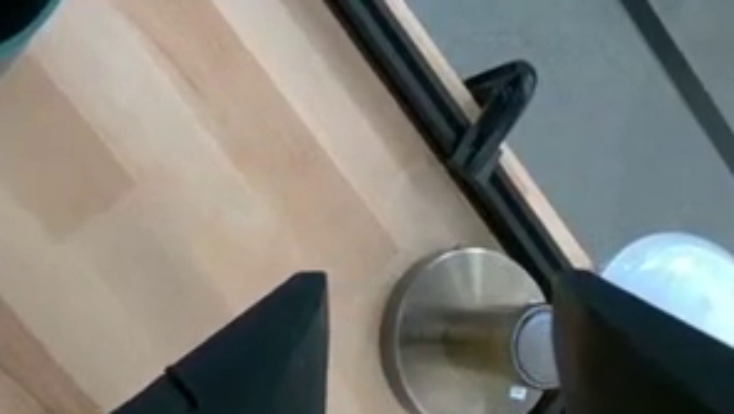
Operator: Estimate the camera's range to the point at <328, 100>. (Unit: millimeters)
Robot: Close to 425 millimeters.
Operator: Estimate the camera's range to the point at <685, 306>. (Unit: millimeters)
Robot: Close to 303 millimeters.
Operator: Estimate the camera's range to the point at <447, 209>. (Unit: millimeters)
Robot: Close to 450 millimeters.
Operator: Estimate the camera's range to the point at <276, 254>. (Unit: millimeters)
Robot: Close to 403 millimeters.
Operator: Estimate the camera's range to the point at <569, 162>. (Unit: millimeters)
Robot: Close to 1582 millimeters.
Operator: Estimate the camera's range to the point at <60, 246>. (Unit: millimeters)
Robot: Close to 360 millimeters.
